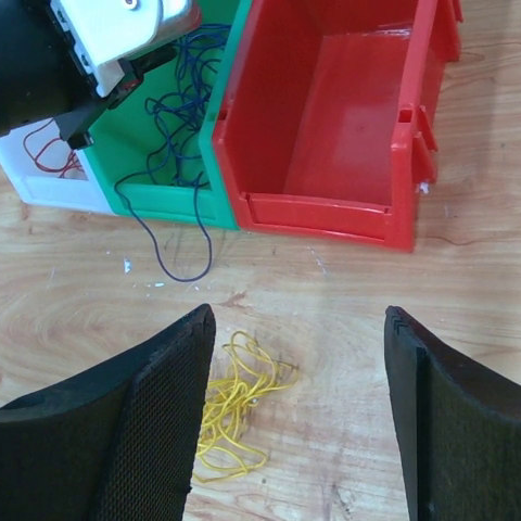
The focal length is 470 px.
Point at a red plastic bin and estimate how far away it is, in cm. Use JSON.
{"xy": [325, 138], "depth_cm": 33.9}
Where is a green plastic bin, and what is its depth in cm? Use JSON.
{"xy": [126, 136], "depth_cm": 35.7}
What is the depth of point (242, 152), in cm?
29.2
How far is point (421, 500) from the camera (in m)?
0.094
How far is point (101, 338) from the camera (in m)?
0.384
